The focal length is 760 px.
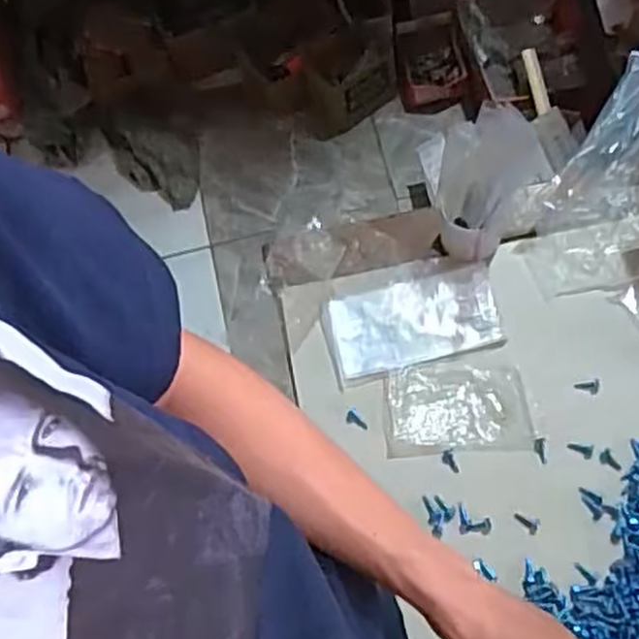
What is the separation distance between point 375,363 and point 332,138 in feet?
3.617

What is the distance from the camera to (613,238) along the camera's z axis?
0.699m

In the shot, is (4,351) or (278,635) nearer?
(4,351)

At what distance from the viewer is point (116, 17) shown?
183.7 centimetres

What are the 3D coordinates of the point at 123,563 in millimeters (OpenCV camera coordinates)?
(-62, 78, 252)

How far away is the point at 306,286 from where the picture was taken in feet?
2.441

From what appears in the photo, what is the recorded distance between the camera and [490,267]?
72.9 centimetres

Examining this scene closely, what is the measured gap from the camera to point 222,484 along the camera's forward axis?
310mm

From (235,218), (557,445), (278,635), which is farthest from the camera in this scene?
(235,218)

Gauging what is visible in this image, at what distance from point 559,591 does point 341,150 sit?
4.069 ft

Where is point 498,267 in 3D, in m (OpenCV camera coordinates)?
(0.176, -0.051, 0.727)

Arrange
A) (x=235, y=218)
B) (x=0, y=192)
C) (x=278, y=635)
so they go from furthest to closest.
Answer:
(x=235, y=218) → (x=278, y=635) → (x=0, y=192)

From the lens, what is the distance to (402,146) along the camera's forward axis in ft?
5.360

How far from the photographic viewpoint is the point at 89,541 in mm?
240

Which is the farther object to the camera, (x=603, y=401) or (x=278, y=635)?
(x=603, y=401)

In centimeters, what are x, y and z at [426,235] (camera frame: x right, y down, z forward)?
(10.5, -8.2, 73.2)

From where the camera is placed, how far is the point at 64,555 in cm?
23.0

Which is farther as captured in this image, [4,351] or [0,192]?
[0,192]

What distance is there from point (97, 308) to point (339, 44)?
1.463 meters

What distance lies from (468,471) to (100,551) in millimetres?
461

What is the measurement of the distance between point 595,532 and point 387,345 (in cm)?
24.7

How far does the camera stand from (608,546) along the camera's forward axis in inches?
24.14
